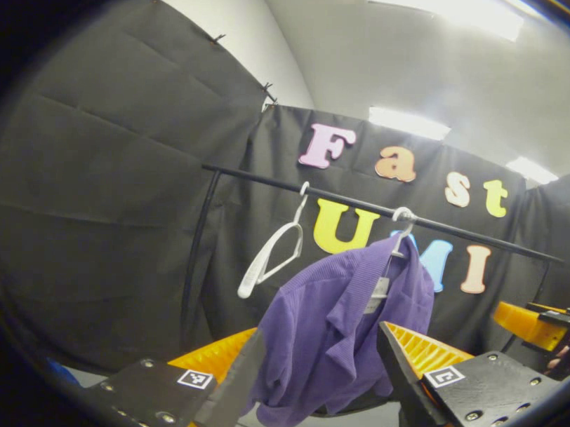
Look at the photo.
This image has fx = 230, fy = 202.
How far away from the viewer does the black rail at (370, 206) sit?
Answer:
The depth is 42.9 centimeters.
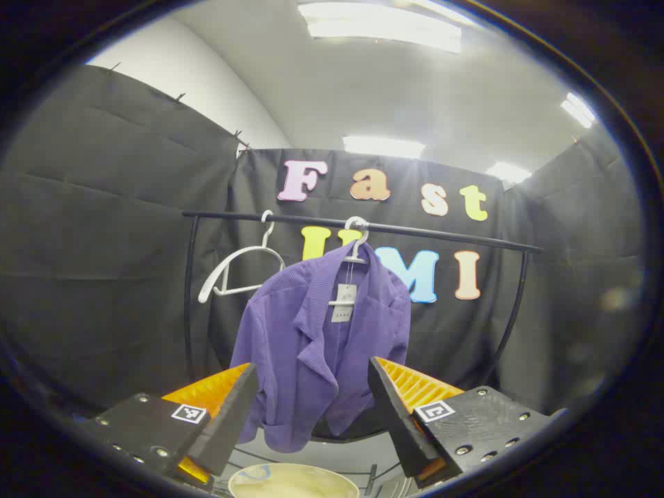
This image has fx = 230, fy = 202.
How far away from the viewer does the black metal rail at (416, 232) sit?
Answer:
The depth is 45.9 centimeters.
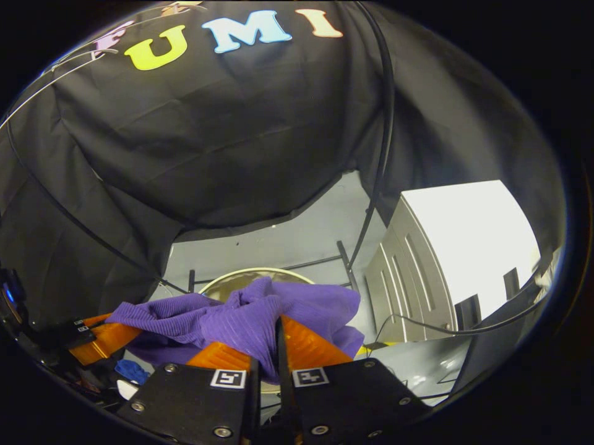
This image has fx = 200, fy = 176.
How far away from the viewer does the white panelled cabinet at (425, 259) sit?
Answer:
The depth is 34.0 centimeters.
